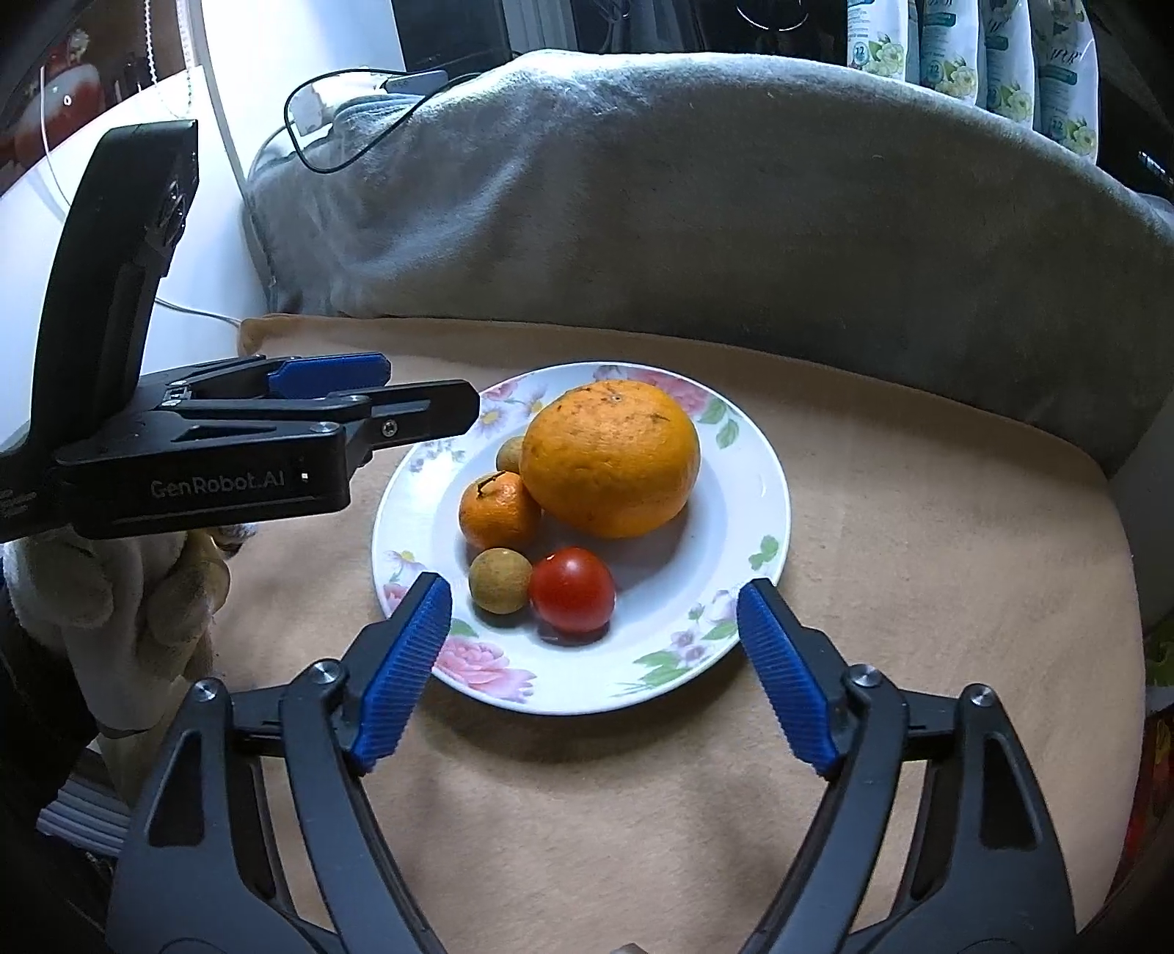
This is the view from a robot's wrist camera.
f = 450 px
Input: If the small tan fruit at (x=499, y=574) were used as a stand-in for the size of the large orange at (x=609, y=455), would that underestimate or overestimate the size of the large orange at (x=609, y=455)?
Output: underestimate
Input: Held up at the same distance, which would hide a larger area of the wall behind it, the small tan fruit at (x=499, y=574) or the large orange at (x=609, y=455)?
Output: the large orange
